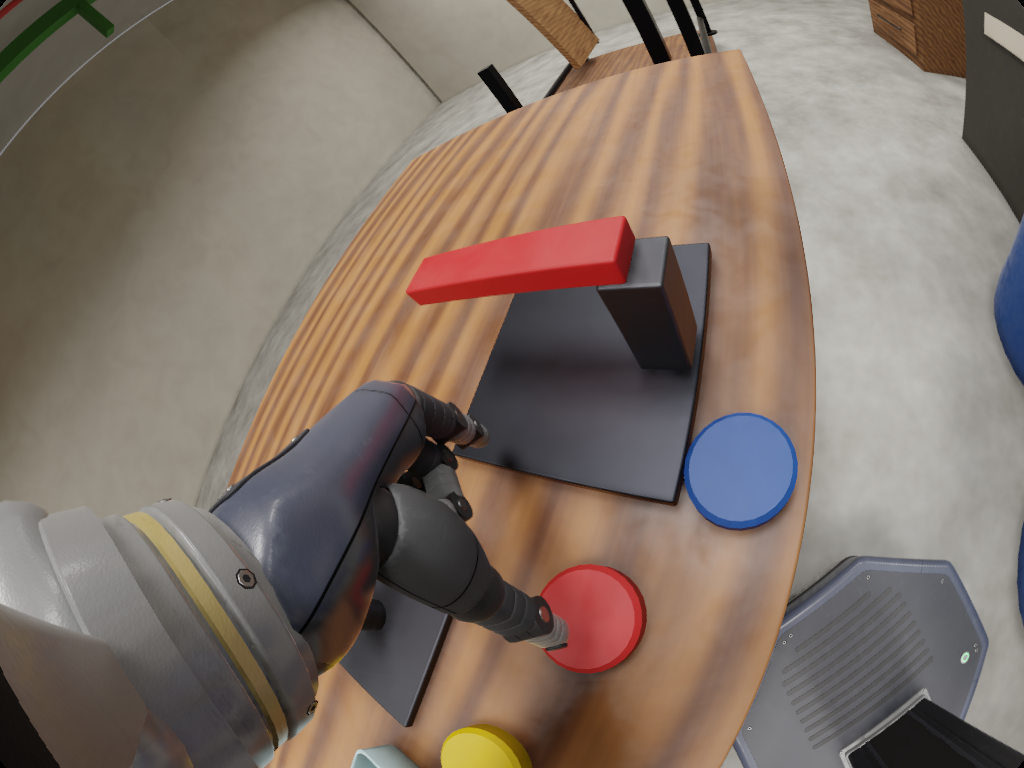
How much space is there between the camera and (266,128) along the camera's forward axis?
3351 millimetres

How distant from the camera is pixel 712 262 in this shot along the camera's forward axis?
9.34 inches

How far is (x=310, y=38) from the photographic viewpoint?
11.081 ft

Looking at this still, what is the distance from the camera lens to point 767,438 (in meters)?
0.16

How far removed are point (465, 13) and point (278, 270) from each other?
455.5 centimetres

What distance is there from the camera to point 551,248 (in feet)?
0.56

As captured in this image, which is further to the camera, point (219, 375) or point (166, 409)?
point (219, 375)

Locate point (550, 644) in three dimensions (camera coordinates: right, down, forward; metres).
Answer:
(0.016, 0.110, 0.136)

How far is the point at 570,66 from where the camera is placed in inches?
84.34

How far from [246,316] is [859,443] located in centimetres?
497.8

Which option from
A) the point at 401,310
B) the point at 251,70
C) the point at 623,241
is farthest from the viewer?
the point at 251,70

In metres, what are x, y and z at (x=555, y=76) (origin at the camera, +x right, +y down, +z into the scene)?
(0.451, -3.189, 3.062)

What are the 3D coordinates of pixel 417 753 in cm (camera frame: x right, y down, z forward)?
(-6.6, 25.7, 17.2)

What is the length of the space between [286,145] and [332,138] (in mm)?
716

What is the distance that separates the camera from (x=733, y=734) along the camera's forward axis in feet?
0.34

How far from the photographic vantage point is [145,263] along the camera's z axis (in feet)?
8.40

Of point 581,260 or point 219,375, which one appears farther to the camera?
point 219,375

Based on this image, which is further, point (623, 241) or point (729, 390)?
point (729, 390)

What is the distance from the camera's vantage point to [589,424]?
22.2cm

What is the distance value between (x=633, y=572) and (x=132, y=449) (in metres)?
4.74

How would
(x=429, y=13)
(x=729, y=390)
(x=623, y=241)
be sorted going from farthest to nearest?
(x=429, y=13) → (x=729, y=390) → (x=623, y=241)

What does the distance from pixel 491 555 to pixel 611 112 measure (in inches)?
21.45

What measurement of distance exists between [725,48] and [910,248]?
241.6 cm
